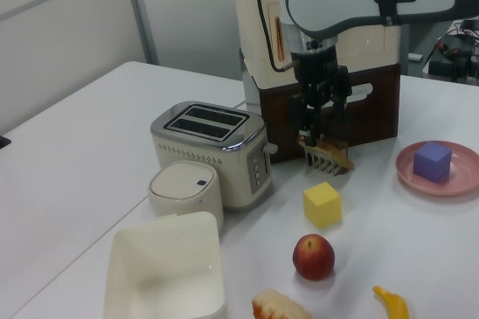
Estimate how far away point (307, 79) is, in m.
0.86
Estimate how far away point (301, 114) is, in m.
0.86
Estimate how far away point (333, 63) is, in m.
0.85
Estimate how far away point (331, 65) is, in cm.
85.3
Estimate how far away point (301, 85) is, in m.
0.87
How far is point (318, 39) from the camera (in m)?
0.82
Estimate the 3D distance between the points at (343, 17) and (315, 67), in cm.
18.1
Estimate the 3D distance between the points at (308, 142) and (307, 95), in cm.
8.3
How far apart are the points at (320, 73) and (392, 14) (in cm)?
22.4
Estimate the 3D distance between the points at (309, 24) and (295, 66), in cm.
17.9
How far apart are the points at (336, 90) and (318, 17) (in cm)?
25.0
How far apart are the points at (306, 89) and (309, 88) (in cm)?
0.6
